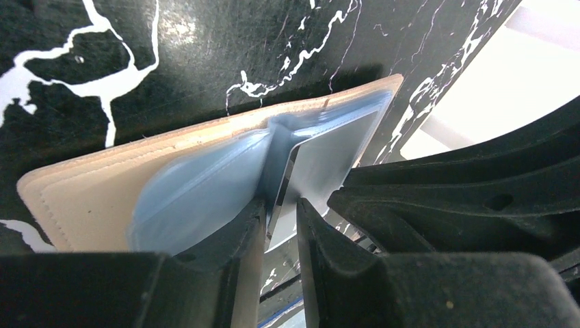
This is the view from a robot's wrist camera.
I'd like to know the distance between the point at (x=326, y=41) and the point at (x=548, y=14). (Unit: cm)
They're about 19.4cm apart.
Depth of the point at (x=243, y=39) from the viewer? (Unit: cm)
Roughly 8.7cm.
Tell me the distance from the viewpoint to the point at (x=326, y=41). (Unit: cm)
Estimated at 11.0cm.
Work out how far the point at (x=300, y=292) is from the camera's viewpoint. (Unit: cm)
Around 37.0cm.
Depth of the point at (x=497, y=178) from the viewer? (Unit: cm)
12.9cm from the camera.
Depth to the point at (x=548, y=14), please. (Unit: cm)
About 19.8cm from the camera.
What depth would a depth sensor at the camera report for the point at (x=453, y=36)? (Unit: cm)
The depth is 17.8cm.
Less than 9.3cm between the lens and the point at (x=287, y=107)?
no
